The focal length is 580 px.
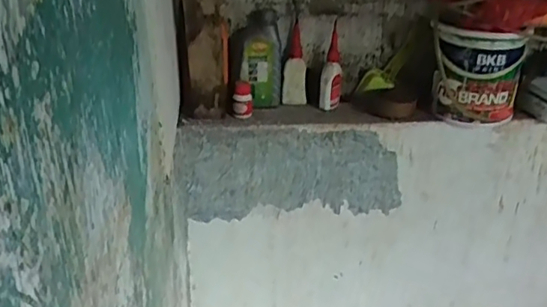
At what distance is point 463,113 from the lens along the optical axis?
1.241 metres

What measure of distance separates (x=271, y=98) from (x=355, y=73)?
220 millimetres

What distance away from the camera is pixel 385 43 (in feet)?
4.478

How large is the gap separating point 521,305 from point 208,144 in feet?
3.058

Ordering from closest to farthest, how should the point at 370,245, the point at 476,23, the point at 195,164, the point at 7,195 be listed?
the point at 7,195 → the point at 476,23 → the point at 195,164 → the point at 370,245

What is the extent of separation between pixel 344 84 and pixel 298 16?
18.6cm

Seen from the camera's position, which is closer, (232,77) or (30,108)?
(30,108)

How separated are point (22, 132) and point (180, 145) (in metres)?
0.900

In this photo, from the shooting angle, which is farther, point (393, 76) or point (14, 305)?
point (393, 76)

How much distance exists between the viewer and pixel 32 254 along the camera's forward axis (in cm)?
32.8

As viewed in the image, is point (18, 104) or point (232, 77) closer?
point (18, 104)

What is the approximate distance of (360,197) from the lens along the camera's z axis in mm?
1320

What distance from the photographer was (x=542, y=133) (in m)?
1.262

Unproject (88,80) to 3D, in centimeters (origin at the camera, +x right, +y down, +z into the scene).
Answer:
(-15.0, -5.9, 47.3)

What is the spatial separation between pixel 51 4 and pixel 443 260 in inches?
49.01

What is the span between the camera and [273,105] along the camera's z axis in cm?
130.3

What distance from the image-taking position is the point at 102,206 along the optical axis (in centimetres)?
50.6

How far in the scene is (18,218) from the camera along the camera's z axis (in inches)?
12.19

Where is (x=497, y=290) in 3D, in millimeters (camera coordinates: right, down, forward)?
(570, 349, 1487)

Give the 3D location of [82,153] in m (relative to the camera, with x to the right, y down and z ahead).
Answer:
(-0.146, 0.000, 0.445)

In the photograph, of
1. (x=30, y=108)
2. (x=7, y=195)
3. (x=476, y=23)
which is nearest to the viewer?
(x=7, y=195)

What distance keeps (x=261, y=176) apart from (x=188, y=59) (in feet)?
0.999

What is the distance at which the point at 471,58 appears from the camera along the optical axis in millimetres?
1154
